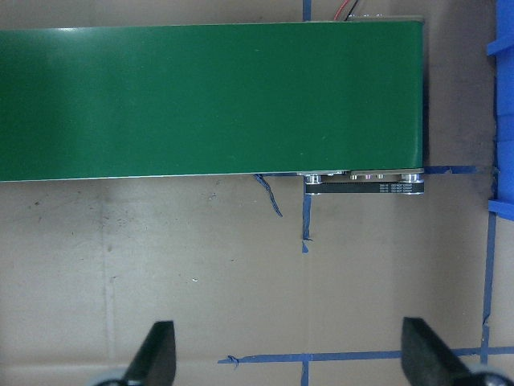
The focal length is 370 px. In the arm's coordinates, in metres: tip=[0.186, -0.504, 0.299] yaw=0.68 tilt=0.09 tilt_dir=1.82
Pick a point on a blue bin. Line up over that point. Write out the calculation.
Blue bin: pixel (502, 47)
Going straight down, the gripper lands at: (259, 232)
Offset right in the image ~ 0.278 m
Offset up in the image ~ 0.210 m
Image right, in the arm's axes = (cos(yaw), sin(yaw)) = (cos(0.68), sin(0.68)) = (0.778, 0.629)
Image up, in the arm's axes = (-sin(yaw), cos(yaw)) = (-0.629, 0.778)
Move = offset right * image right + offset up * image up = 0.278 * (0.778, 0.629) + 0.210 * (-0.629, 0.778) = (0.084, 0.338) m
Target = tip + move = (0.186, -0.504) + (0.084, 0.338) = (0.270, -0.166) m
Distance to move = sqrt(0.084**2 + 0.338**2) = 0.348 m
Already lined up (within 0.02 m)? 0.348 >= 0.02, so no
